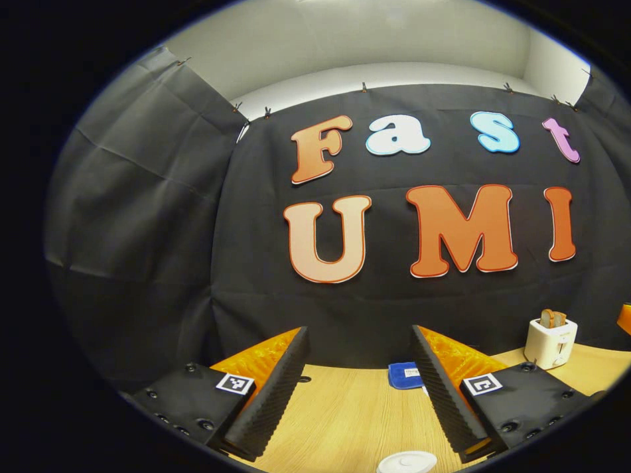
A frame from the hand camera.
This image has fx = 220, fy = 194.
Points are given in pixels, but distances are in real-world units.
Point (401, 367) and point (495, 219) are sixty-two centimetres apart.
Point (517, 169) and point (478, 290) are fifty centimetres apart.
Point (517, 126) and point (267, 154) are one hundred six centimetres apart.
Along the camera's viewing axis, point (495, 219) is forty-six centimetres out.
